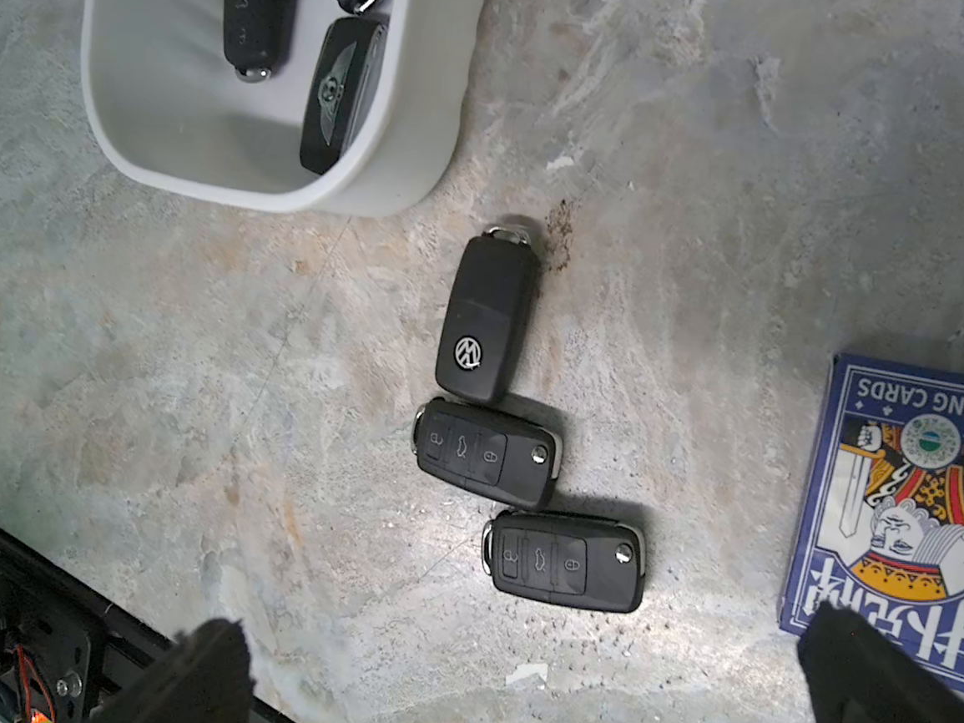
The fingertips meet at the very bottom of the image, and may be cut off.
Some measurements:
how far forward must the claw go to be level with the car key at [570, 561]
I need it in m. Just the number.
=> 0.108
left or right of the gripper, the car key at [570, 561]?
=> right
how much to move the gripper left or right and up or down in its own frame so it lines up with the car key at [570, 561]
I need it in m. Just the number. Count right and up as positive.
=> (0.017, -0.063)
